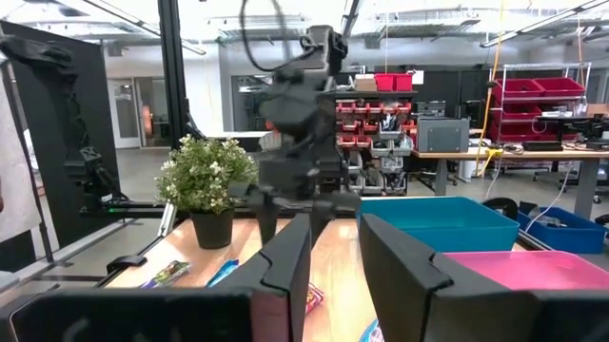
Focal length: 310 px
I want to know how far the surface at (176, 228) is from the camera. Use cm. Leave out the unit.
73.6
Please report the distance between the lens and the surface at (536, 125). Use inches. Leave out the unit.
132.1
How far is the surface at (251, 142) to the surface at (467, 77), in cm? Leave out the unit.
292.0
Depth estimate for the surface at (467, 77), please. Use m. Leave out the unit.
4.000
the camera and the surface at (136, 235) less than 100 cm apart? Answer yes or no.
no
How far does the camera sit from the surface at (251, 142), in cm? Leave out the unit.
344.1
